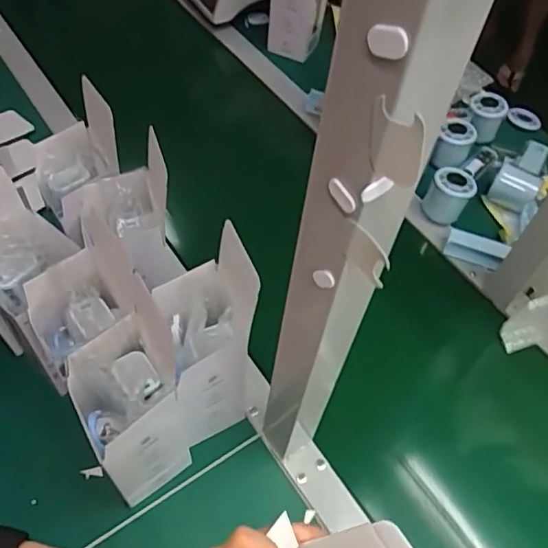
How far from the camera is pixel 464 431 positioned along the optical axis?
834mm

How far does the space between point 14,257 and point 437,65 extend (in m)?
0.395

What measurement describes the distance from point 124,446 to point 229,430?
19.8cm

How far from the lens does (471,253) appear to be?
0.708m

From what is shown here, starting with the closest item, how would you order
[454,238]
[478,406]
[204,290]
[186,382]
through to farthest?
[186,382] < [204,290] < [454,238] < [478,406]

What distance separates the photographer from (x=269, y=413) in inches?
22.72

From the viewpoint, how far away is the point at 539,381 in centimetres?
74.2

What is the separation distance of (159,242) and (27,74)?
781 mm

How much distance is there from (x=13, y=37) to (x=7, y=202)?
71.3 cm

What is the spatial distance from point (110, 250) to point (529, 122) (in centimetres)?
74.8

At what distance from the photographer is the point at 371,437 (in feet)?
3.109

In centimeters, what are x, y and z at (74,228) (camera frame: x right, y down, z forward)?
(-19.3, -4.4, 52.5)

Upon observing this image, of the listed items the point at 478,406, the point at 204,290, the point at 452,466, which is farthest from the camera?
the point at 452,466

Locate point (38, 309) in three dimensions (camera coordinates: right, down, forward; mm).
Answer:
(-196, 29, 451)

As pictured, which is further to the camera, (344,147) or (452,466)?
(452,466)

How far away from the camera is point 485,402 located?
2.607ft

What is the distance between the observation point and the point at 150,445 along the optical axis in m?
0.431

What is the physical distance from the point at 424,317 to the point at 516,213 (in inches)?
8.46

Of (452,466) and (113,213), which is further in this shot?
(452,466)

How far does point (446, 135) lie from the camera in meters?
0.772

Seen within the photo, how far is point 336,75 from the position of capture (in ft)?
0.717

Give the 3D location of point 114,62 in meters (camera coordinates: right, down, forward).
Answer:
(-0.412, -0.545, 1.401)

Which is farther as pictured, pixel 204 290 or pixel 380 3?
pixel 204 290
